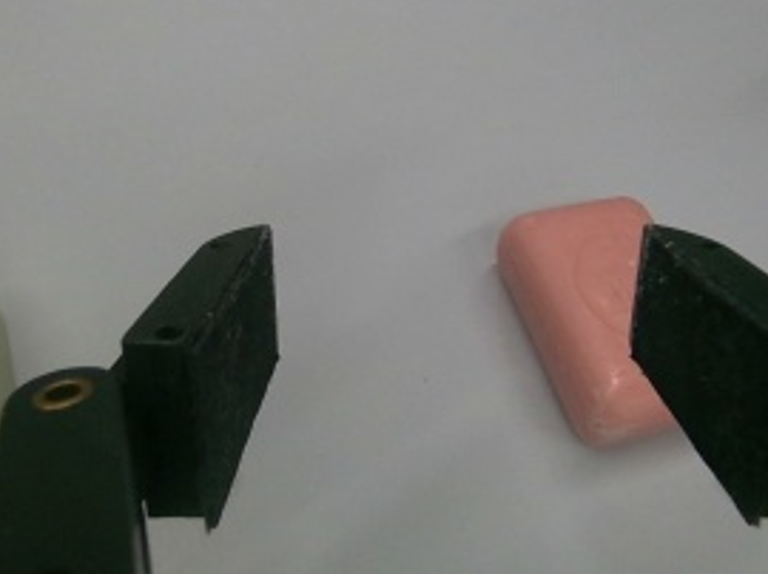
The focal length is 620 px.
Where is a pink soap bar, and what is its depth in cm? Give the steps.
Position in the image: (567, 245)
Endpoints: (570, 206), (597, 443)
Apparent span = √((597 - 570)² + (443 - 206)²) = 239 px
Actual span ≈ 7.7 cm
Distance from the camera = focal length · actual span / apparent span = 620 · 7.7 / 239 = 20.0 cm
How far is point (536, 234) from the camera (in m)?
0.20
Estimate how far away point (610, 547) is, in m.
0.17
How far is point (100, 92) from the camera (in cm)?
27.3
